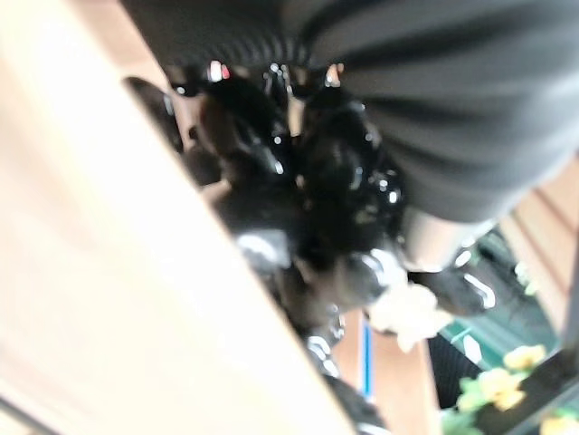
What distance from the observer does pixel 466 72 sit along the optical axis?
0.045 meters

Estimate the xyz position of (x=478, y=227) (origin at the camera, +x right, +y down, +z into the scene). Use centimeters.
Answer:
(4.7, -0.2, 7.3)

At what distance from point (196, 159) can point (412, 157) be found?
77 mm

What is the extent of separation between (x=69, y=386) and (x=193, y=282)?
0.044m

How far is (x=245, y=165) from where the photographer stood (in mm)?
90

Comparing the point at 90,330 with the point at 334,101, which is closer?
the point at 90,330

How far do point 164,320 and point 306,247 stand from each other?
4.3cm

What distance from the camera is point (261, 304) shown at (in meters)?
0.085

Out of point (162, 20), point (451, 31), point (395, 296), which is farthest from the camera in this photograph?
point (395, 296)

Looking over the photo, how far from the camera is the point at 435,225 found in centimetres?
7.6

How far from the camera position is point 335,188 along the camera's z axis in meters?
0.084

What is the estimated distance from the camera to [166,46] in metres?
0.073

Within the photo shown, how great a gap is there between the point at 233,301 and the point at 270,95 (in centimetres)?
7.4

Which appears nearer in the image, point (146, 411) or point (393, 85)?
point (393, 85)

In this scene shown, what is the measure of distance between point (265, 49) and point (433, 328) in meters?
0.123

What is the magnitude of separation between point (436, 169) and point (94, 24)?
0.806ft

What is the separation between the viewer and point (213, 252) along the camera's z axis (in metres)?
0.071

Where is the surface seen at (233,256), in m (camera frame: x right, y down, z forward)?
(-0.018, 0.007, 0.082)

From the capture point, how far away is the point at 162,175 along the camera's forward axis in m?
0.061

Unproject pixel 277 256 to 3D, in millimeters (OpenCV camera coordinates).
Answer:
(-6, 7, 88)

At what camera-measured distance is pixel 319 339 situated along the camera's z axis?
4.24 inches

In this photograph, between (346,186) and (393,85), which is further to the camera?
(346,186)

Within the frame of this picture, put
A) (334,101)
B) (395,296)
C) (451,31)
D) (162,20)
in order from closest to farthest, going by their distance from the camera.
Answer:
(451,31)
(162,20)
(334,101)
(395,296)
